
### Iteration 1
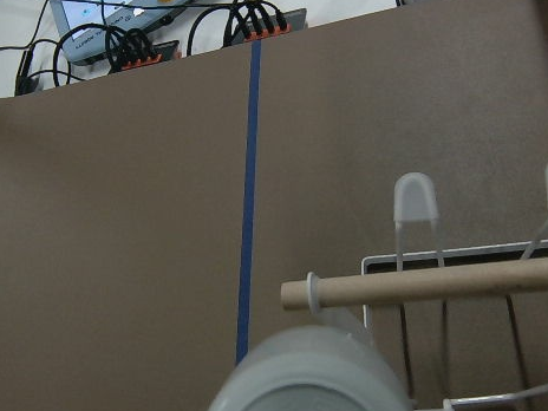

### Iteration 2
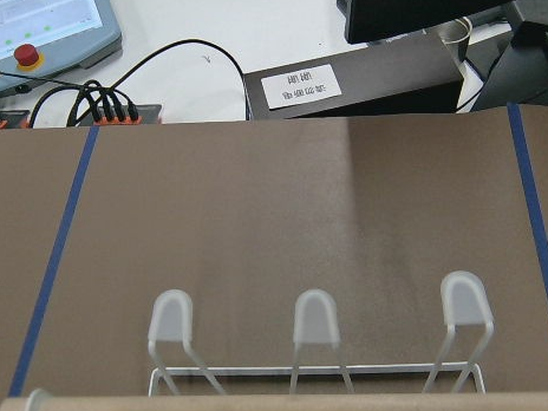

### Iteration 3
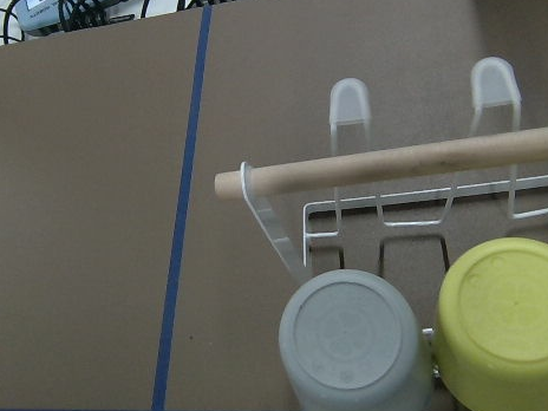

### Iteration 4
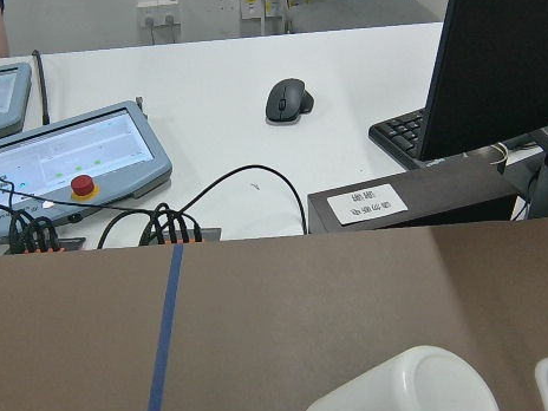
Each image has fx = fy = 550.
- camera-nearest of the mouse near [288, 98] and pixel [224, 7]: the mouse near [288, 98]
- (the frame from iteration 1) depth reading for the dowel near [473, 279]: 22.4cm
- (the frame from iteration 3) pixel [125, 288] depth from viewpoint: 44.0cm
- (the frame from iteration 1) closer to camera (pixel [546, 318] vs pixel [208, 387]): pixel [546, 318]
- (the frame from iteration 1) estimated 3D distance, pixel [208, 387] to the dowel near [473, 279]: 26.8cm
